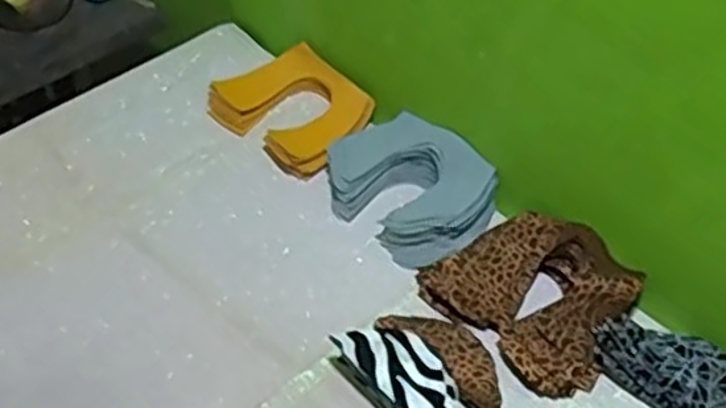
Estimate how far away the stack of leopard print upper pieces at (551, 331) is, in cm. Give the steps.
Opposite edges: (439, 260), (591, 390)
Actual size ≈ 17.2 cm
Apparent size = sqrt((591 - 439)^2 + (390 - 260)^2) = 200 px
Focal length ≈ 860 px
Depth = focal length * actual size / apparent size = 860 * 17.2 / 200 = 74.0 cm
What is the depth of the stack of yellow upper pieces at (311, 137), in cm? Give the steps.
Opposite edges: (215, 80), (323, 168)
Actual size ≈ 15.0 cm
Apparent size = sqrt((323 - 215)^2 + (168 - 80)^2) = 139 px
Depth = focal length * actual size / apparent size = 860 * 15.0 / 139 = 92.8 cm
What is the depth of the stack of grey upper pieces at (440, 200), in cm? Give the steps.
Opposite edges: (339, 139), (469, 242)
Actual size ≈ 16.1 cm
Apparent size = sqrt((469 - 339)^2 + (242 - 139)^2) = 166 px
Depth = focal length * actual size / apparent size = 860 * 16.1 / 166 = 83.4 cm
